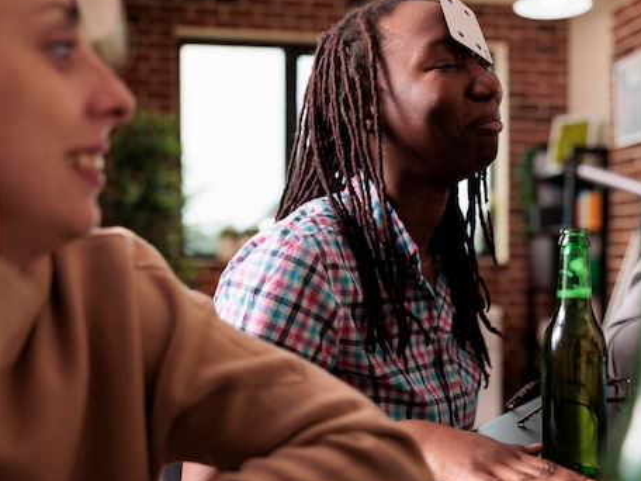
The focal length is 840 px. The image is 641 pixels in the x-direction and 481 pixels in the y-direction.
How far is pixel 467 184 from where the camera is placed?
1.51m

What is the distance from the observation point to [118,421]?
2.36ft

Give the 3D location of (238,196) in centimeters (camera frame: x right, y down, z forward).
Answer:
(-57, -31, 585)

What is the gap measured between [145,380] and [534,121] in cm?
560

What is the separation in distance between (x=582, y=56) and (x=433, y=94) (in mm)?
5089

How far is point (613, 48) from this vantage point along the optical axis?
5255 mm

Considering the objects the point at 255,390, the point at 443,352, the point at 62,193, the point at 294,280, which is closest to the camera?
the point at 62,193

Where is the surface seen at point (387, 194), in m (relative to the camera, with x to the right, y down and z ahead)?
(0.11, -0.07, 1.33)

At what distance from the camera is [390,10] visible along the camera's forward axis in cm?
135

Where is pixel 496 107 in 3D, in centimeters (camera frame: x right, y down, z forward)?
(26, -20, 124)

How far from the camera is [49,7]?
61 cm

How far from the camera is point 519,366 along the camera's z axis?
19.2 ft

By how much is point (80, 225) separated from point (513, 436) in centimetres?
69

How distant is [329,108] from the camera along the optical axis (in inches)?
55.0

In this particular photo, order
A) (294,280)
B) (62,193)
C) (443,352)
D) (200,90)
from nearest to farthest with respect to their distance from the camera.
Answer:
(62,193) < (294,280) < (443,352) < (200,90)

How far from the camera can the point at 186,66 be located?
580cm

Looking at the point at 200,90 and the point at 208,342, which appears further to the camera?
the point at 200,90

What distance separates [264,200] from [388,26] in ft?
15.0

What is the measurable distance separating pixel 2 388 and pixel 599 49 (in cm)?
560

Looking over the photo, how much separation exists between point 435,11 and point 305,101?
278mm

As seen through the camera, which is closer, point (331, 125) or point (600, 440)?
point (600, 440)

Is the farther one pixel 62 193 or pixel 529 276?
pixel 529 276

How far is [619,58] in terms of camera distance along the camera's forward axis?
17.0 feet
